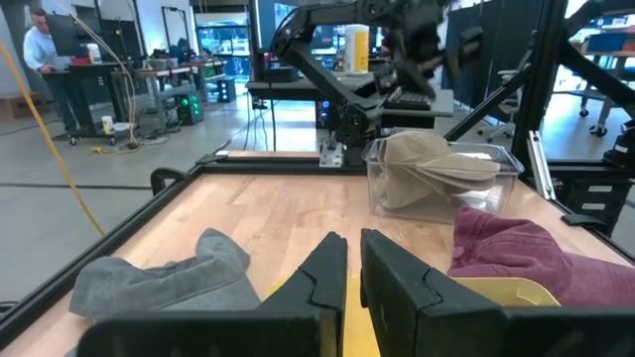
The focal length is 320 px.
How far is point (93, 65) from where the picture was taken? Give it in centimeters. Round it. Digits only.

357

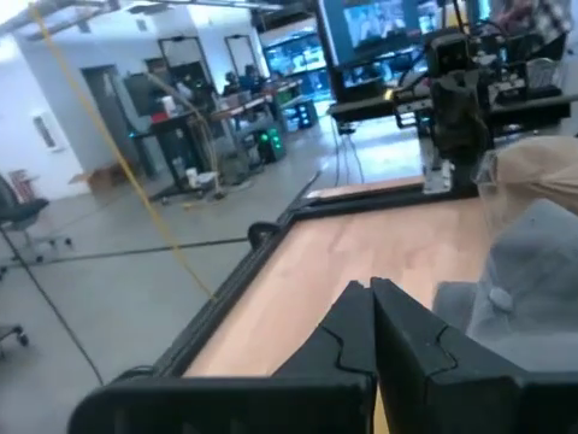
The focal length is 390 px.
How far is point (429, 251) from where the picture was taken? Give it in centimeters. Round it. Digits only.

59

